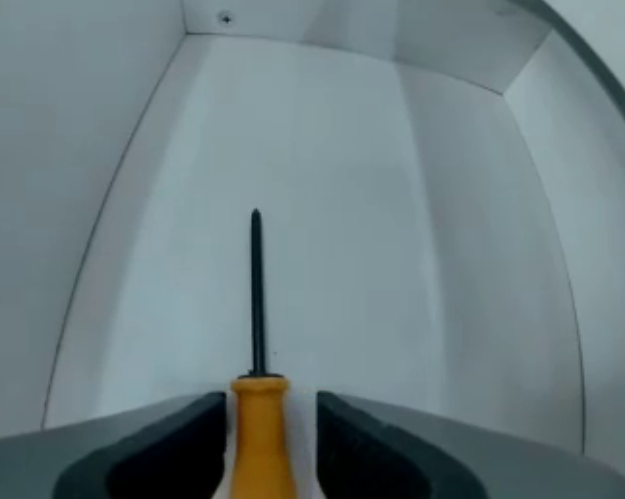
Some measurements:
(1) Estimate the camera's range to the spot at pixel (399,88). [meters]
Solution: About 0.206 meters.
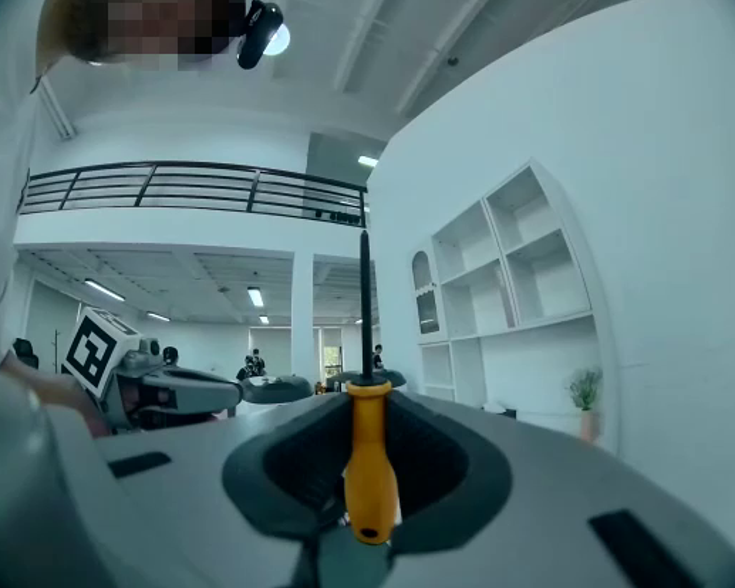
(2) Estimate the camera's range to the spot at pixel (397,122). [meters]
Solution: About 3.757 meters.
